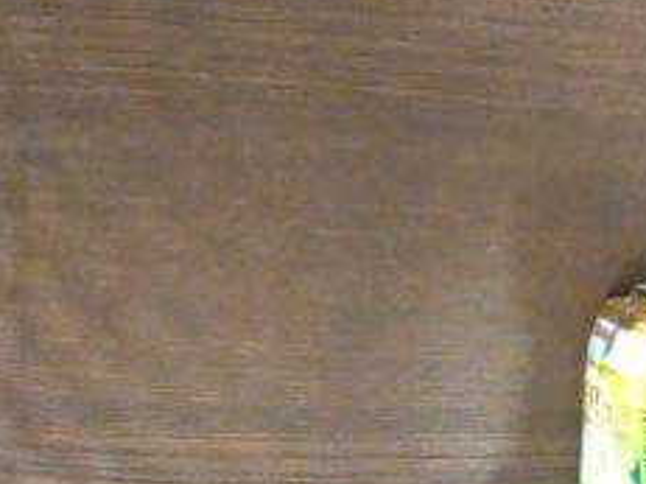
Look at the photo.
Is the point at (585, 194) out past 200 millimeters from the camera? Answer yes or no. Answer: yes
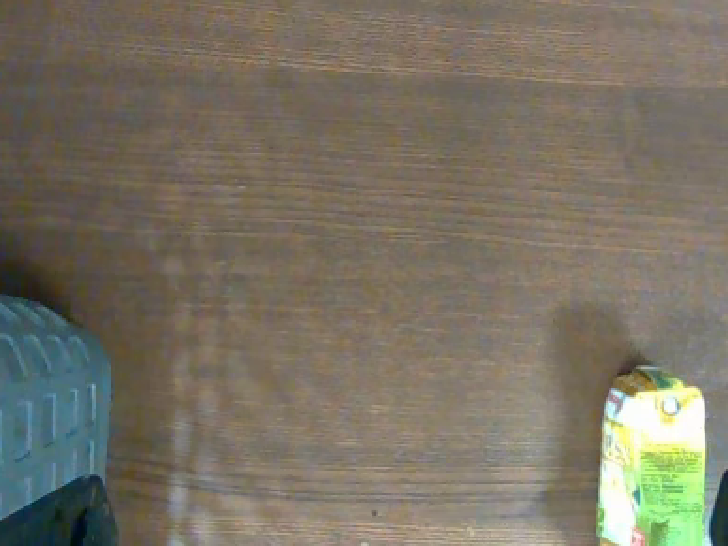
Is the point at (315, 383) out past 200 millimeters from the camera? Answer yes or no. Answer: yes
